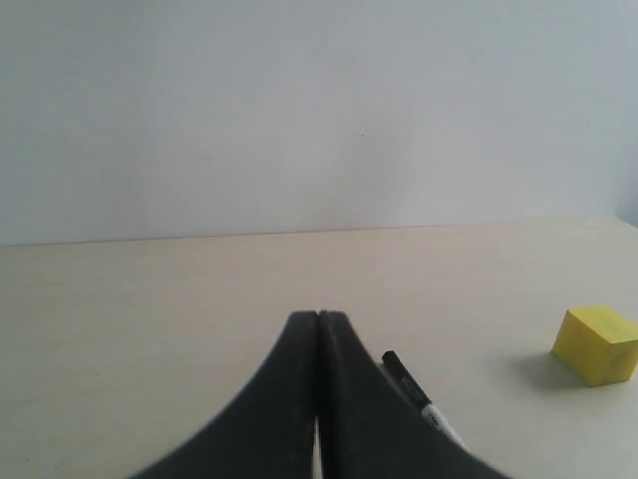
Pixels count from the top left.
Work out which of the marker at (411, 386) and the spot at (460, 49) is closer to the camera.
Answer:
marker at (411, 386)
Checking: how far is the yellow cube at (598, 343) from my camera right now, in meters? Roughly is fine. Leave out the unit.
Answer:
0.52
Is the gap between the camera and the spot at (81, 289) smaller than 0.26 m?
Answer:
no
